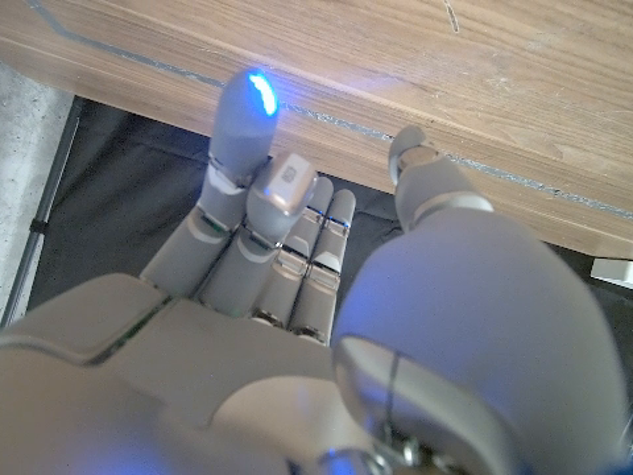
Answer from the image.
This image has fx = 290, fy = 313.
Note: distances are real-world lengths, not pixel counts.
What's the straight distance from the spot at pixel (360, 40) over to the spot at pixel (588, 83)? Close to 0.164 m.
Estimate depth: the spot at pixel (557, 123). The spot at pixel (557, 123) sits about 0.291 m away.
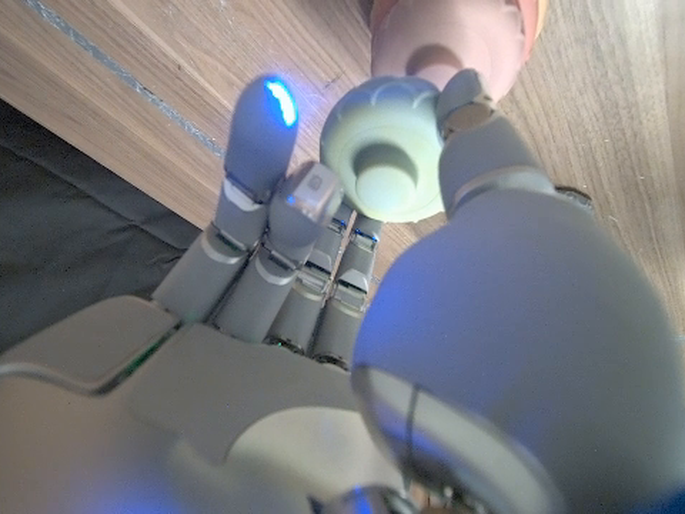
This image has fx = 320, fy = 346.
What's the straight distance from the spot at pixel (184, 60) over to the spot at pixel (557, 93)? Close to 0.292 m.
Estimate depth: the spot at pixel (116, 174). The spot at pixel (116, 174) sits about 0.517 m away.
